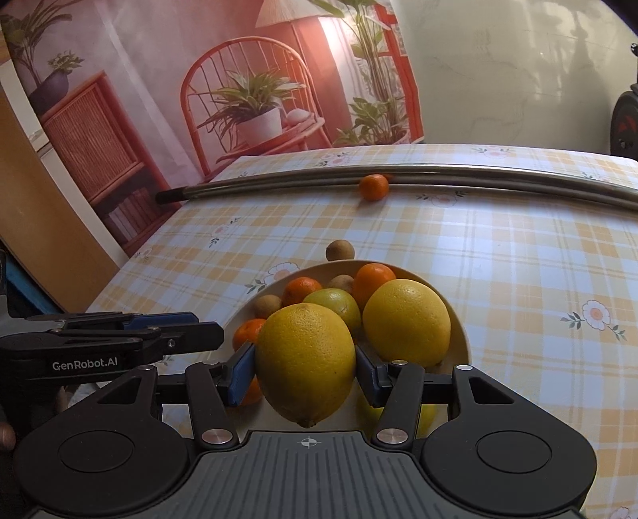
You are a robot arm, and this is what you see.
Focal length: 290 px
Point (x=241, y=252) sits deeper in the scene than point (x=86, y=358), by 26.7cm.
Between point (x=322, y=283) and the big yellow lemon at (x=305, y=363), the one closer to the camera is the big yellow lemon at (x=305, y=363).
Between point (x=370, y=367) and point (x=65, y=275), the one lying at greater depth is point (x=65, y=275).
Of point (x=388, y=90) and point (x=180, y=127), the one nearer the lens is point (x=180, y=127).
